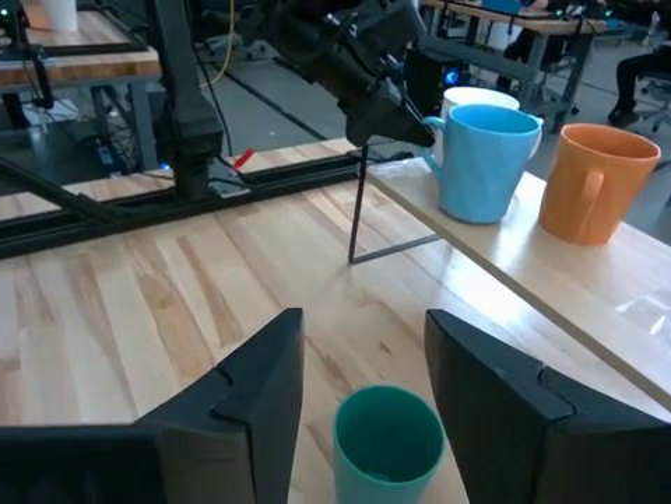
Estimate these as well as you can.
In camera coordinates, the teal cup near (387, 437) has a depth of 0.357 m.
Weighing the spot at pixel (306, 398) against the spot at pixel (380, 402) for camera distance, the nearer is the spot at pixel (380, 402).
The spot at pixel (327, 319) is farther from the camera than the spot at pixel (650, 268) by 0.118 m.
The actual distance between the teal cup near (387, 437) and the spot at pixel (306, 398) is close to 0.116 m.
